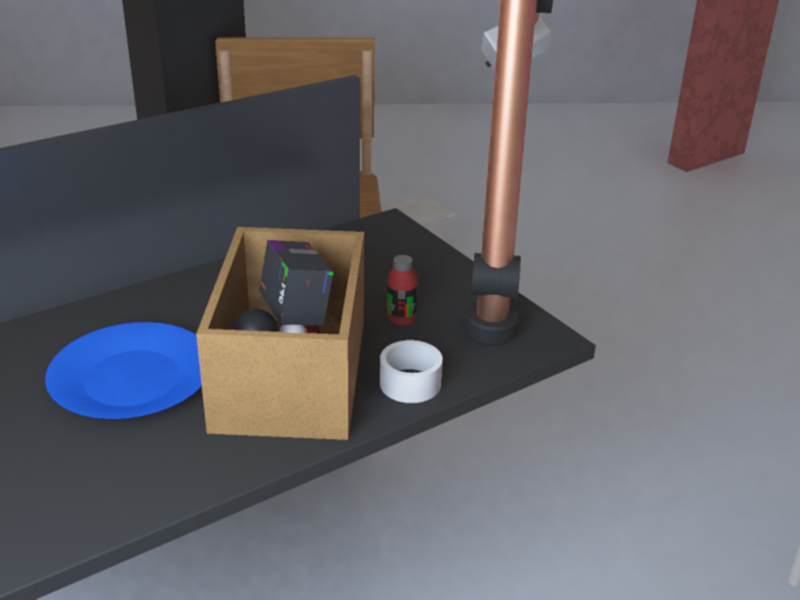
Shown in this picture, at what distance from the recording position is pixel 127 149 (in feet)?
5.82

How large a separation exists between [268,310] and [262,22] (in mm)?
2982

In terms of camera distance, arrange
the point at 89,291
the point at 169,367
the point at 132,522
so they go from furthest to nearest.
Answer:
the point at 89,291
the point at 169,367
the point at 132,522

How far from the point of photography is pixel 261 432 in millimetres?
1389

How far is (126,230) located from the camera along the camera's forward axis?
1847 millimetres

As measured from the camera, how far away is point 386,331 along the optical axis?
1.62 meters

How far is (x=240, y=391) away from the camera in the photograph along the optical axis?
1351mm

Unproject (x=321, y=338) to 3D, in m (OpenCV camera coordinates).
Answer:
(-0.103, 0.051, 1.300)

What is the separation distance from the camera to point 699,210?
3706 millimetres

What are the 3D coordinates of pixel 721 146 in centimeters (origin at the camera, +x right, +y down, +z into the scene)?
(131.8, -62.9, 404.5)

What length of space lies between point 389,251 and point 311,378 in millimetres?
558

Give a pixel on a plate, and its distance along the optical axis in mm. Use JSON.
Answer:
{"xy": [126, 370], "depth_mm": 1508}

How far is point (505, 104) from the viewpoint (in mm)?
1446

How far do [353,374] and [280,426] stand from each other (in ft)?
0.44

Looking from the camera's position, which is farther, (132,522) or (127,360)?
(127,360)

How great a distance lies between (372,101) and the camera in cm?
272.1

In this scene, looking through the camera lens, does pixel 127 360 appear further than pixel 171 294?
No

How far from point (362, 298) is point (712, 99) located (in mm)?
2734
